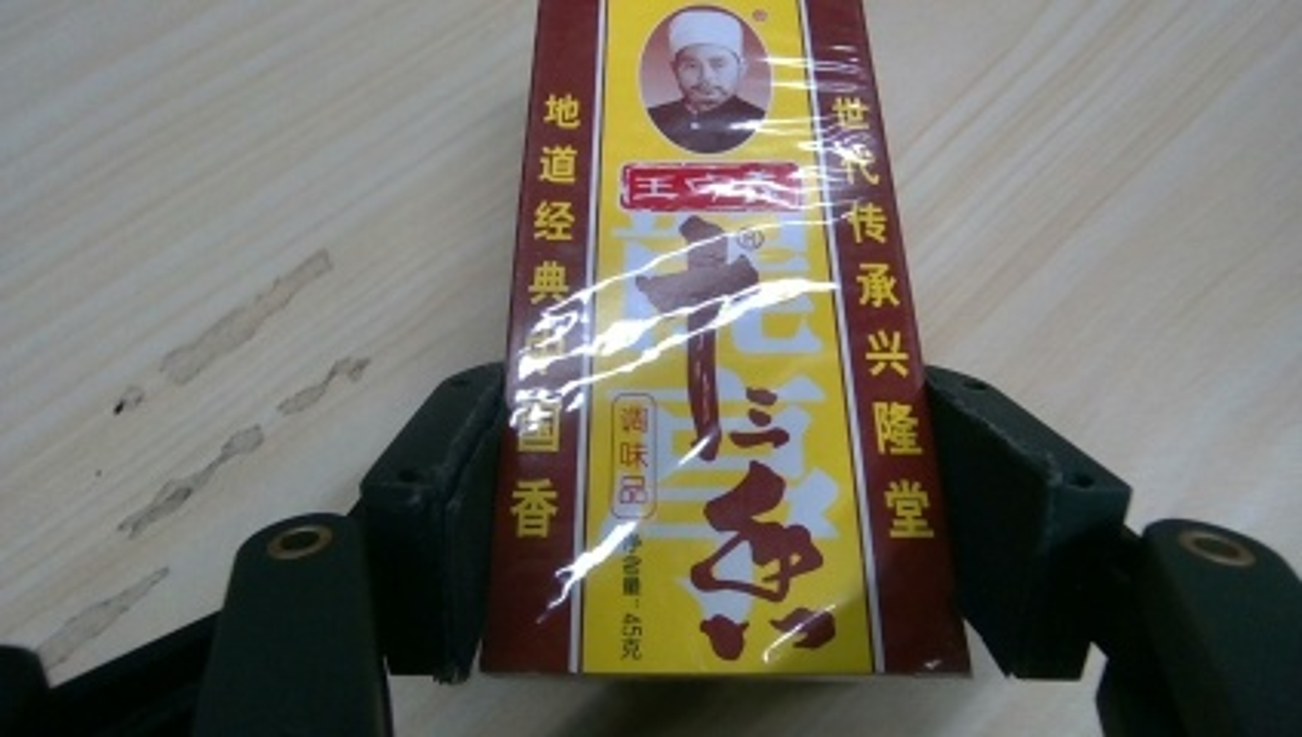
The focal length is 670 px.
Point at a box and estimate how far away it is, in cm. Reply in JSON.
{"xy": [720, 545], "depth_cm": 7.4}
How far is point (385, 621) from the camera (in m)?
0.067
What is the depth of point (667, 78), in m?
0.100
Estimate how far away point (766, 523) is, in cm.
7.5
